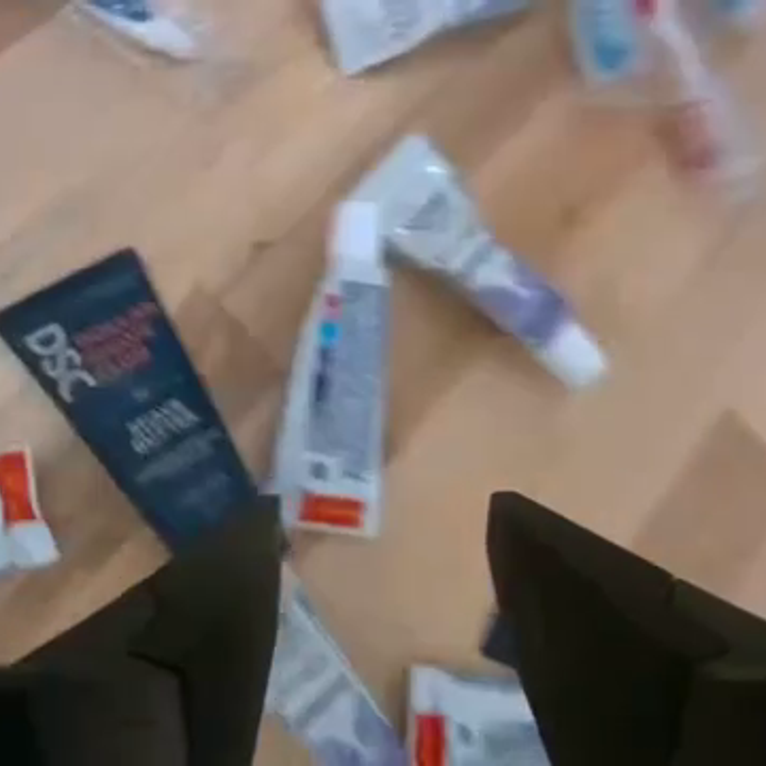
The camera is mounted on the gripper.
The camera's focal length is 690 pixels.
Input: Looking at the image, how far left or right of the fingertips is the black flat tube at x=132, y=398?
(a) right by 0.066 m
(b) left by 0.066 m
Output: b
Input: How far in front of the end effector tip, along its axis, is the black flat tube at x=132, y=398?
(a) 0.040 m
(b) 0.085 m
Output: b
